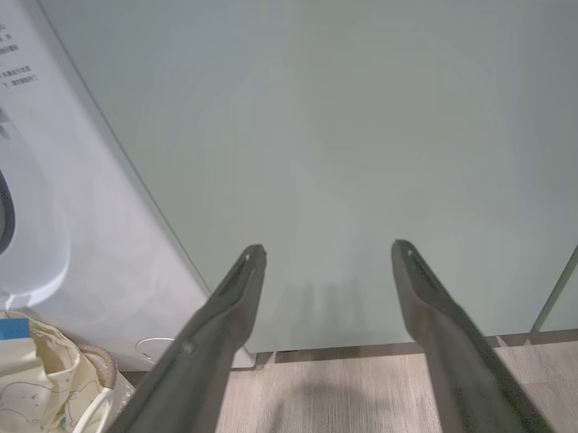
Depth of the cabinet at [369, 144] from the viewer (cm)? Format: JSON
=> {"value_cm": 23.3}
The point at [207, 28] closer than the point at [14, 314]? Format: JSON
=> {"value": true}
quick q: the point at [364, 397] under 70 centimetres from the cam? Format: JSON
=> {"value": true}
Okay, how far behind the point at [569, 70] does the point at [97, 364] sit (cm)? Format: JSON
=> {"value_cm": 28.2}
